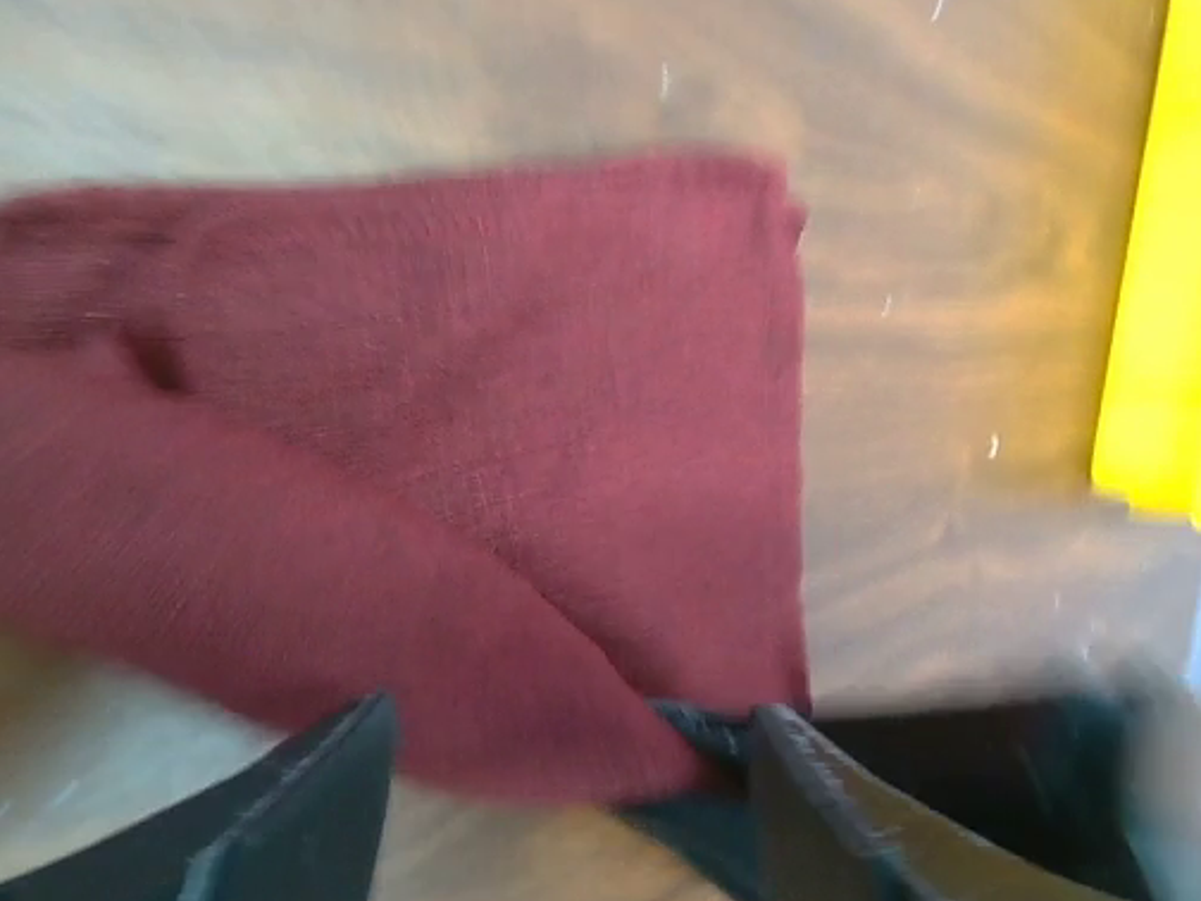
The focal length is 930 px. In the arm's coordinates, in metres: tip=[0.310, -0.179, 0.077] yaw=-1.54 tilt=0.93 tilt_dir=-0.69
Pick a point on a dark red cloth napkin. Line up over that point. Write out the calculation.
Dark red cloth napkin: pixel (449, 442)
Spot straight below the gripper: (405, 652)
Error right in the picture ≈ 0.020 m
Error up in the picture ≈ 0.040 m
Picture right, in the arm's axes = (cos(yaw), sin(yaw)) = (cos(-1.54), sin(-1.54)) = (0.031, -1.000)
Picture up, in the arm's axes = (-sin(yaw), cos(yaw)) = (1.000, 0.031)
Move = error right × picture right + error up × picture up = 0.020 × (0.031, -1.000) + 0.040 × (1.000, 0.031) = (0.041, -0.019) m
Goal = tip + move = (0.310, -0.179) + (0.041, -0.019) = (0.351, -0.198) m
Distance to move = √(0.041² + (-0.019)²) = 0.045 m
Already lined up (within 0.02 m)? 0.045 ≥ 0.02, so no
